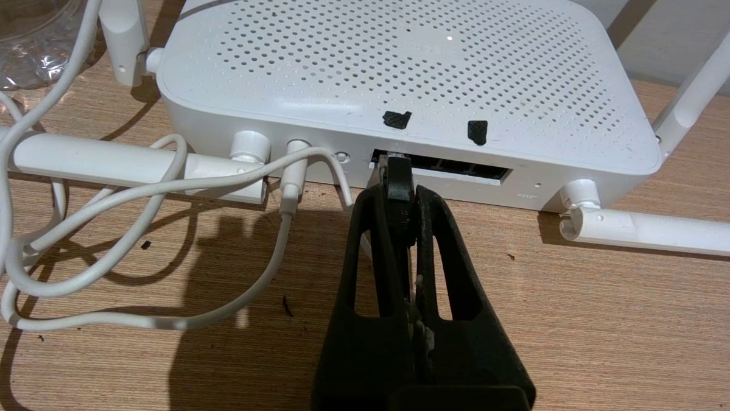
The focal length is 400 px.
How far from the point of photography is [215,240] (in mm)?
153

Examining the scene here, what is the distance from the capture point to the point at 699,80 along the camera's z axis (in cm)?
17.4

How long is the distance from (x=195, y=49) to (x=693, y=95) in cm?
21.2

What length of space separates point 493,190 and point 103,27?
16.6 centimetres

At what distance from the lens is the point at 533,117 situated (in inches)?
6.52

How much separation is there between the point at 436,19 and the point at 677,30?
0.168 metres

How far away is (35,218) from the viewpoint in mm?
146

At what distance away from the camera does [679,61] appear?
0.839ft

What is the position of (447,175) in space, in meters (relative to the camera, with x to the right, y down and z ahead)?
(0.035, -0.012, 0.169)

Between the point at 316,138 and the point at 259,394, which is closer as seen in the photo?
the point at 259,394

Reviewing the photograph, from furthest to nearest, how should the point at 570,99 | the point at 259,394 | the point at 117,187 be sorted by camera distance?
the point at 570,99
the point at 117,187
the point at 259,394

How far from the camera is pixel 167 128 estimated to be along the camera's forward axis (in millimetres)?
177

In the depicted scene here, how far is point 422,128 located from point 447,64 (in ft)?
0.129

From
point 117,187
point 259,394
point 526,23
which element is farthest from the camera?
point 526,23

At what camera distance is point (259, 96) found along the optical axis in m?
0.147

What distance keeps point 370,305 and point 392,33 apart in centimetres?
11.7

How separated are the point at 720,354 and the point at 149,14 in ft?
1.009

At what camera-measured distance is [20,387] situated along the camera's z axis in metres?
0.117

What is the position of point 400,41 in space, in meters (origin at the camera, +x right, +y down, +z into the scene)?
(0.015, -0.071, 0.175)

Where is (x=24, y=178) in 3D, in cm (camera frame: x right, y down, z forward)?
(-13.1, -1.1, 15.2)

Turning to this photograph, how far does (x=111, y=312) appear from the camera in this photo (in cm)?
13.3

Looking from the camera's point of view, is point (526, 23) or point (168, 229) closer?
point (168, 229)
